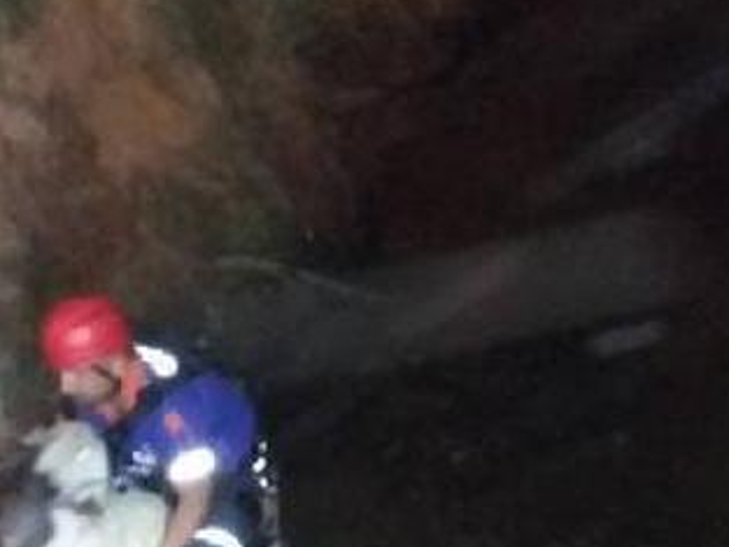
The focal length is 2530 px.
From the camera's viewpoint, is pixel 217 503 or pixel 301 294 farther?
pixel 301 294

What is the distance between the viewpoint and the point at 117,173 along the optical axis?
10002mm

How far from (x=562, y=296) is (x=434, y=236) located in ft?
2.21

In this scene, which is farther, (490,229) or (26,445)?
(490,229)

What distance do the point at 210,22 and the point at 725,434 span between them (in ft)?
10.1

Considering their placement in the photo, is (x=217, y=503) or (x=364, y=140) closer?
(x=217, y=503)

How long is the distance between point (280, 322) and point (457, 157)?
1.38 meters

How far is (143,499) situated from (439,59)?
4593mm

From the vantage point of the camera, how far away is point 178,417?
728cm

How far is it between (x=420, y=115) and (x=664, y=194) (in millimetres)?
1206

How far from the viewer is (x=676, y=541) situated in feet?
28.1

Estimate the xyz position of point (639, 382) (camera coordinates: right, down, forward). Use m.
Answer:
(1.03, 0.41, 9.44)

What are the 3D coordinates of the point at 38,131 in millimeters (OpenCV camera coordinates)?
(-1261, -549, 9826)

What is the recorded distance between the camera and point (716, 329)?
9.73 metres

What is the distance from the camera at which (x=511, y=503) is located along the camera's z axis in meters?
8.85

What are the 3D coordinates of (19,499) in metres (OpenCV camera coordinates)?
(-1.07, 0.70, 7.83)

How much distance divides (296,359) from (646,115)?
217cm

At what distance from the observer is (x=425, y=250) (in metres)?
10.3

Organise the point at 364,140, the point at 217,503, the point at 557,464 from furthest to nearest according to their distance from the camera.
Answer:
the point at 364,140 > the point at 557,464 > the point at 217,503

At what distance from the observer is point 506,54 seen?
11506 millimetres

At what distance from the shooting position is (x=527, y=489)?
29.3ft

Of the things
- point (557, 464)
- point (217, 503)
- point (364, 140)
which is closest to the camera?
point (217, 503)

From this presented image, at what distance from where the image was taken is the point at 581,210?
10.5m
